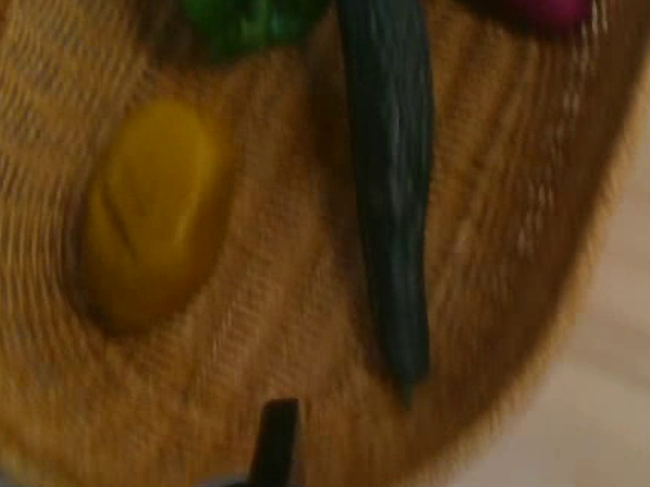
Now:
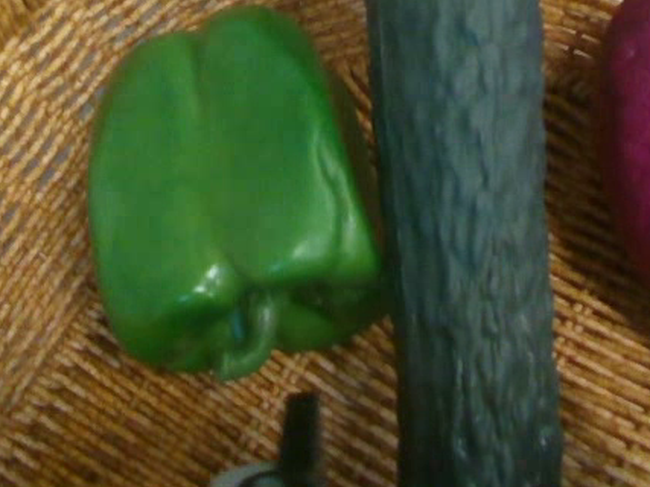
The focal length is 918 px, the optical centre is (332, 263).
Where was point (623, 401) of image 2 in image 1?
[464, 48]
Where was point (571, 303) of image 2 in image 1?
[430, 0]
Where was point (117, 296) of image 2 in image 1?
out of view
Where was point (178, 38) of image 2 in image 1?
out of view
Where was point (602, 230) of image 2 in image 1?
out of view
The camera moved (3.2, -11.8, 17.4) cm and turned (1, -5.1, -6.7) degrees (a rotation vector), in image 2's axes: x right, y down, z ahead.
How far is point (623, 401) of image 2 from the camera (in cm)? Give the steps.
Same point in image 1: (464, 48)
Lens distortion: small
With the camera's turn undone = (464, 48) rotated by (-1, 5.1, 6.7) degrees = (572, 83)
Parallax in y = 83 - 401 = -318 px
Pixels from centre = 83 - 263 = -180 px
Depth = (focal length * move down - pixels from centre * move ahead) / parallax = (918 * (-11.8) - (-180) * 17.4) / (-318) = (-10832.4 - (-3132)) / (-318) = -7700.4 / (-318) = 24.2 cm
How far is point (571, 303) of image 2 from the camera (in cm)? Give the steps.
Same point in image 1: (430, 0)
Lens distortion: small
With the camera's turn undone = (430, 0) rotated by (-1, 5.1, 6.7) degrees = (542, 32)
Parallax in y = 32 - 303 = -271 px
Pixels from centre = 32 - 263 = -231 px
Depth = (focal length * move down - pixels from centre * move ahead) / parallax = (918 * (-11.8) - (-231) * 17.4) / (-271) = (-10832.4 - (-4019.4)) / (-271) = -6813 / (-271) = 25.1 cm
